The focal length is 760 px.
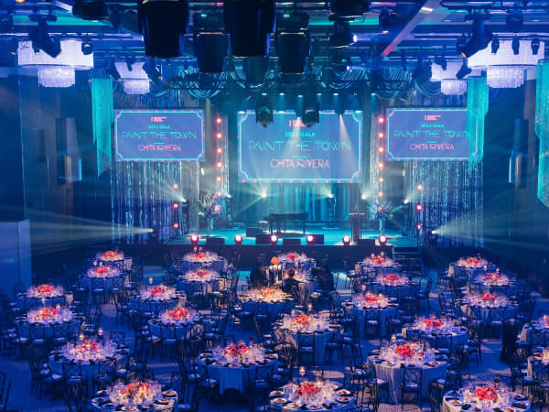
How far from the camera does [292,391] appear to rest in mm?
9163

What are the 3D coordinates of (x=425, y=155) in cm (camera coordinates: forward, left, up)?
(2261, -450, 152)

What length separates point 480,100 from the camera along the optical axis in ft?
54.3

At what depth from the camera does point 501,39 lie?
498 inches

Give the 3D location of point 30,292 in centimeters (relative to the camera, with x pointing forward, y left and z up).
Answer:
(1494, 470, -167)

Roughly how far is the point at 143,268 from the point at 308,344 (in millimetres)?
9069

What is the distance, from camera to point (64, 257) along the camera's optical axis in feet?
69.0

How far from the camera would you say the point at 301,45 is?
921cm

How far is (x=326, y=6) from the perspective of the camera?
10097mm

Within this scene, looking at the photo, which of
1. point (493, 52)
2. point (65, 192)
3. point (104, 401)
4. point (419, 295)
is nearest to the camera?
point (104, 401)

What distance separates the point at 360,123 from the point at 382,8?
13.2m

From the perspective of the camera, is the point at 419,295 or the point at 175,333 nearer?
the point at 175,333

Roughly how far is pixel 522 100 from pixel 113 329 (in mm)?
11871

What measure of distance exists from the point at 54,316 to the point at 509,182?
13.1 metres

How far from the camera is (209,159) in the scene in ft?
82.5

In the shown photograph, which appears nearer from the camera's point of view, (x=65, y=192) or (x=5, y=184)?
(x=5, y=184)

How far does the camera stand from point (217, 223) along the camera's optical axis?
25.2 meters

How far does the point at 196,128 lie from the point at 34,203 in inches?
248

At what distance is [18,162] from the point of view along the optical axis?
706 inches

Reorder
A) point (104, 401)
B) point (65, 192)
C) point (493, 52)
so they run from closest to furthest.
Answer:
point (104, 401) < point (493, 52) < point (65, 192)

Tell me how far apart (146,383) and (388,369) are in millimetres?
3355

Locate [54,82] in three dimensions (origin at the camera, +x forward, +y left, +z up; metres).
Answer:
(12.98, 3.69, 2.07)

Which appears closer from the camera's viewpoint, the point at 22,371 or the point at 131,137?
the point at 22,371
